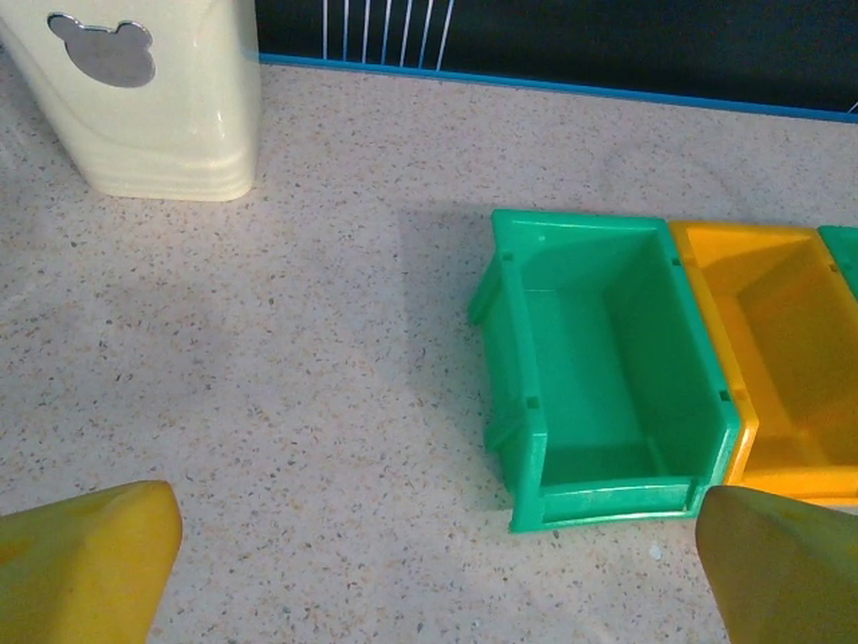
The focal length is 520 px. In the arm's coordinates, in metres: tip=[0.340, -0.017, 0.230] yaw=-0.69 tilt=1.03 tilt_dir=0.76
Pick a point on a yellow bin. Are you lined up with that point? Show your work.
Yellow bin: at (779, 307)
Going straight down, the gripper lands at: (356, 591)
Offset right in the picture ≈ 0.291 m
Offset up in the picture ≈ 0.188 m
Picture right, in the arm's axes = (cos(yaw), sin(yaw)) = (cos(-0.69), sin(-0.69)) = (0.771, -0.637)
Picture up, in the arm's axes = (-sin(yaw), cos(yaw)) = (0.637, 0.771)
Move = offset right × picture right + offset up × picture up = 0.291 × (0.771, -0.637) + 0.188 × (0.637, 0.771) = (0.344, -0.040) m
Goal = tip + move = (0.340, -0.017) + (0.344, -0.040) = (0.684, -0.057) m
Length of the move = √(0.344² + (-0.040)²) = 0.346 m
Lined up (within 0.02 m)? 0.346 ≥ 0.02, so no
